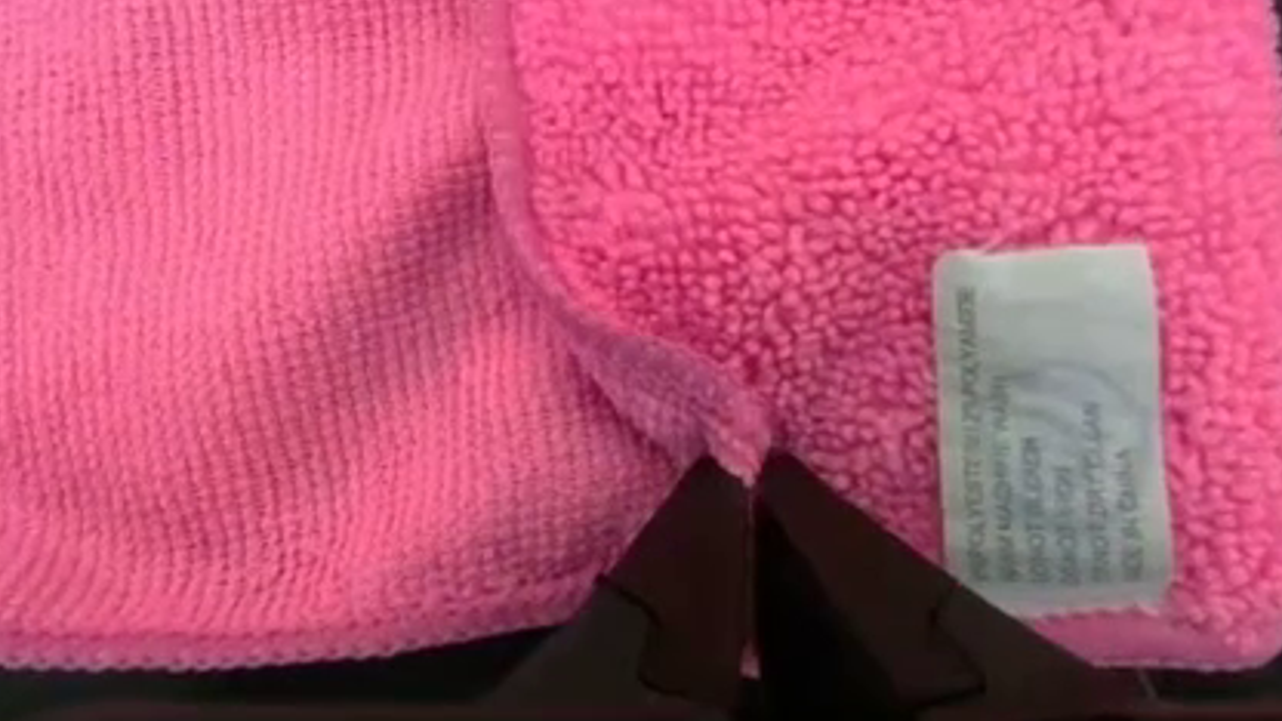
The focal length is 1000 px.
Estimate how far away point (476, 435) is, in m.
0.112
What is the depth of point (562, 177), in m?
0.110
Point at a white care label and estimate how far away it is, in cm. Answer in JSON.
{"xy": [1049, 334], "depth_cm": 10.6}
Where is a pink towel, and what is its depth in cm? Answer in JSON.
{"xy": [130, 386], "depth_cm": 11.2}
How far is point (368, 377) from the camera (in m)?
0.114
